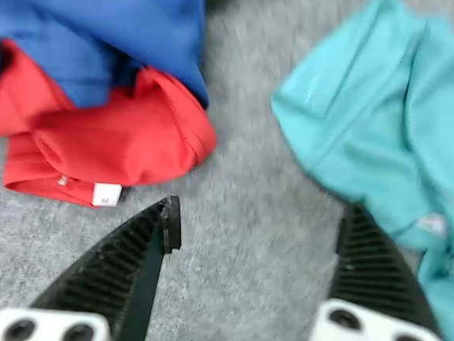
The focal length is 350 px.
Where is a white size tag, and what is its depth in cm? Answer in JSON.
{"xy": [106, 194], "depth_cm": 22.2}
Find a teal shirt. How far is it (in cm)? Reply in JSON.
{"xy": [364, 110], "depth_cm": 24.2}
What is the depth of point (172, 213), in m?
0.12
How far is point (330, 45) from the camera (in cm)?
24.3
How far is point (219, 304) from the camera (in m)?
0.23
